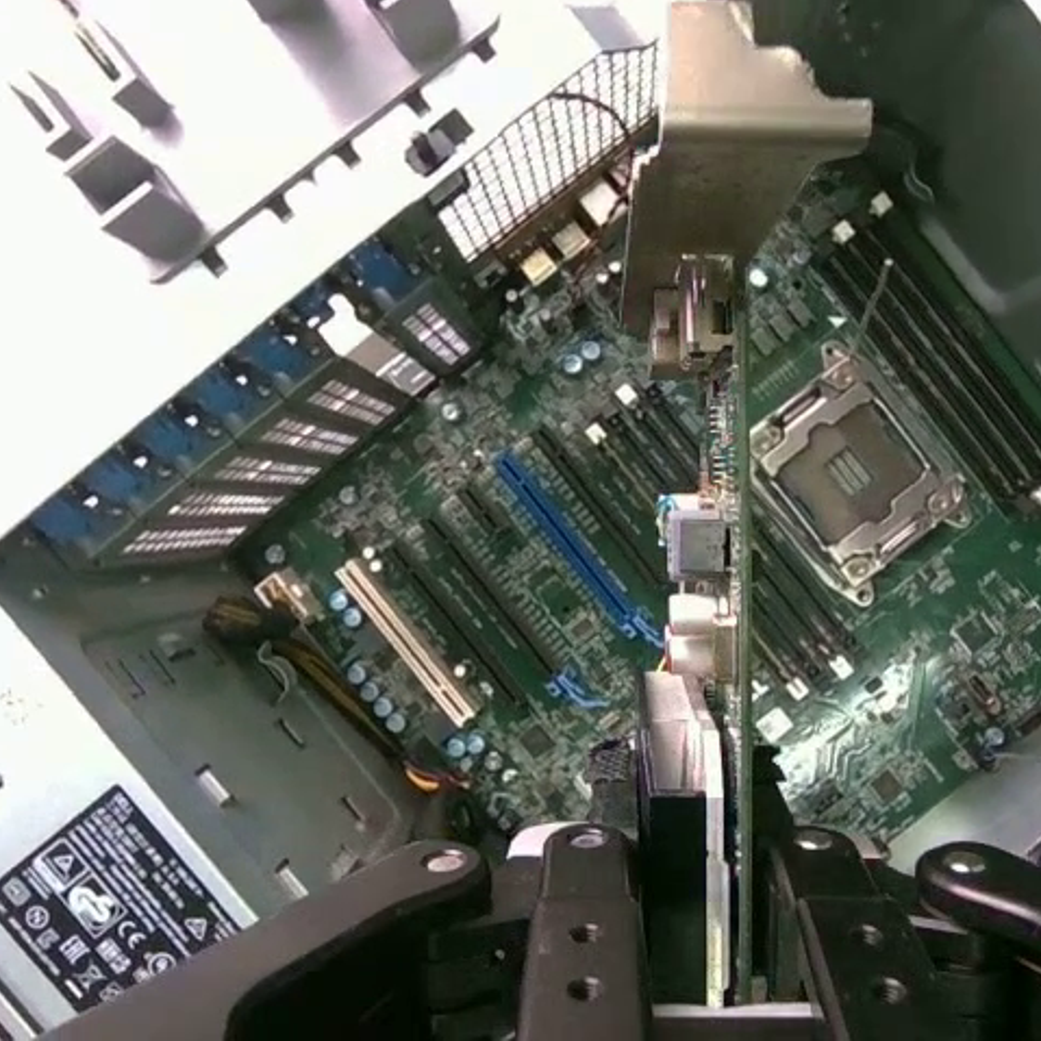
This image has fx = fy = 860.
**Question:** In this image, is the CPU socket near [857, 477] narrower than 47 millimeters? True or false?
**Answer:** false

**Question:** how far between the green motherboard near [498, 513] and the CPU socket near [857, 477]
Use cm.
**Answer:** 15.9 centimeters

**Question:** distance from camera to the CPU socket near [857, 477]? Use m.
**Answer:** 0.379 meters

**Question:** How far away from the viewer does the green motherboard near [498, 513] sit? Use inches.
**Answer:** 14.8 inches

